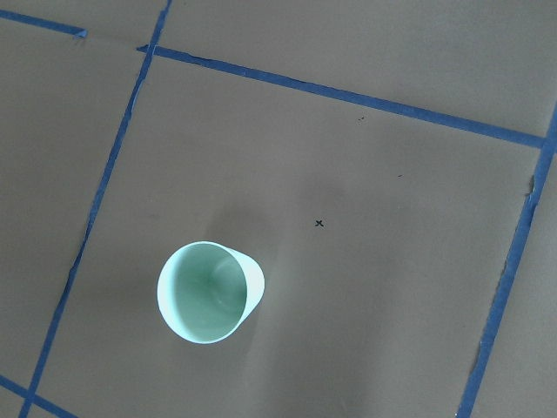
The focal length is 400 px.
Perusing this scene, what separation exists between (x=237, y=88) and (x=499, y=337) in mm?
330

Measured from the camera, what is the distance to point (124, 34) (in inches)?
17.61

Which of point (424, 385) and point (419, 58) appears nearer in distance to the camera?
point (424, 385)

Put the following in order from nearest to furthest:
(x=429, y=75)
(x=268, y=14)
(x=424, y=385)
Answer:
(x=424, y=385), (x=429, y=75), (x=268, y=14)

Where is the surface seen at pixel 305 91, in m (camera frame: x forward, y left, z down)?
(0.392, -0.026, -0.113)

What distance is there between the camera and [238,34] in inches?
16.35

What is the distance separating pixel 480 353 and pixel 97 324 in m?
0.366

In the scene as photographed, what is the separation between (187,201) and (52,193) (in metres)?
0.164

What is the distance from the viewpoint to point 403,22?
37.7 cm

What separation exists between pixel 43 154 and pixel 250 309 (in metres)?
0.312

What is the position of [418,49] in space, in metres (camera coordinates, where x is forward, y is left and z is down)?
(0.371, -0.128, -0.146)

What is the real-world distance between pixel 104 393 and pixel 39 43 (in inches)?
15.85

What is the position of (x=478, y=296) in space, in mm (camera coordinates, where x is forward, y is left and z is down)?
(339, -167, 75)

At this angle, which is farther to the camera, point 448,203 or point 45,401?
point 45,401

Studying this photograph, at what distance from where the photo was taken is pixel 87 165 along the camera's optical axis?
1.446ft

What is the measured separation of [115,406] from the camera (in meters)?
0.404

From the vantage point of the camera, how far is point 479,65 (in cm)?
35.8

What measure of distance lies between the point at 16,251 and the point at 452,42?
0.501m

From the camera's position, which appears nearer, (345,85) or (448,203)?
(448,203)

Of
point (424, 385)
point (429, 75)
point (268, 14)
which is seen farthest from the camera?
point (268, 14)

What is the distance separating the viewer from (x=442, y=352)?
34.1 centimetres

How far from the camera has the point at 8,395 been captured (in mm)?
434

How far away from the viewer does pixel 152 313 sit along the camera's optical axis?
1.329 ft
